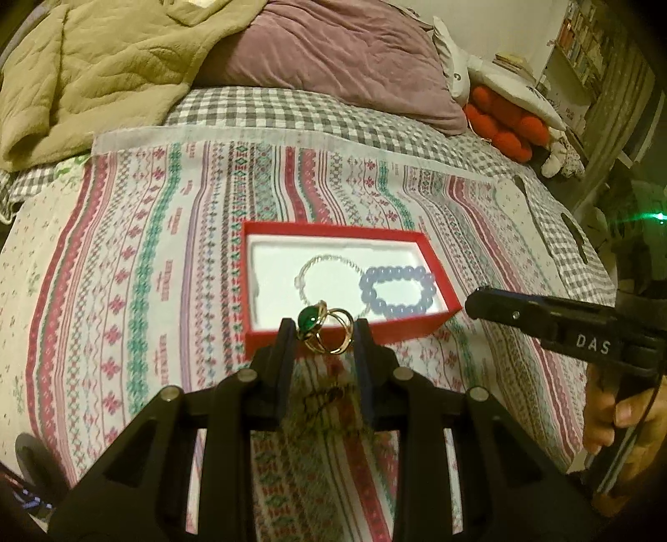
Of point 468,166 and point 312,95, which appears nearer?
point 312,95

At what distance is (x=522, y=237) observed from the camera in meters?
0.420

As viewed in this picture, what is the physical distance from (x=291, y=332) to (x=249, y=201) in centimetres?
20.9

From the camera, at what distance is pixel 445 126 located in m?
0.641

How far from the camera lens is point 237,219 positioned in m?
0.254

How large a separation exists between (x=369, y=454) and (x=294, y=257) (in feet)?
0.560

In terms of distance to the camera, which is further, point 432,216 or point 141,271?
point 432,216

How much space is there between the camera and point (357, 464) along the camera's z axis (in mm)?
149

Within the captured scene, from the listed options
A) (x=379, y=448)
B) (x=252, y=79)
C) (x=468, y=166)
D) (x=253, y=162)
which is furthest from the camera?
(x=468, y=166)

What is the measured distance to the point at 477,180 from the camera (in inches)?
17.81

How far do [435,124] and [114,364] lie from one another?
84.8 cm

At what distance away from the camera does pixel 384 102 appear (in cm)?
54.8

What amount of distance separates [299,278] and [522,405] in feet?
0.992

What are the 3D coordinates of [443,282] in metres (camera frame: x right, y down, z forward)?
(0.112, 0.018, 0.221)

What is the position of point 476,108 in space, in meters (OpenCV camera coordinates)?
(0.609, -0.614, 0.746)

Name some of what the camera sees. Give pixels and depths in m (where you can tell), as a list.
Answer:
- green stone (308, 319): 0.130 m
- thin silver bracelet (329, 262)
- red box (389, 329): 0.183 m
- pale blue bead bracelet (397, 289)
- mauve pillow (333, 50): 0.463 m
- patterned cloth (124, 292): 0.173 m

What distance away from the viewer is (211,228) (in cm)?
23.7

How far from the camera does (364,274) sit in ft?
0.709
